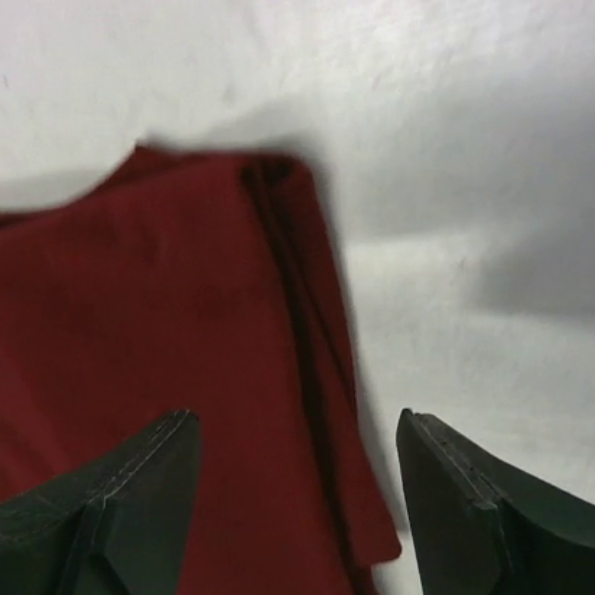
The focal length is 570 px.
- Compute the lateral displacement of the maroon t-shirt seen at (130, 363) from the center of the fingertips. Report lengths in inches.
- Left 2.6 in
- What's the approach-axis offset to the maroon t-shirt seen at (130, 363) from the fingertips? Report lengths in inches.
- 2.5 in
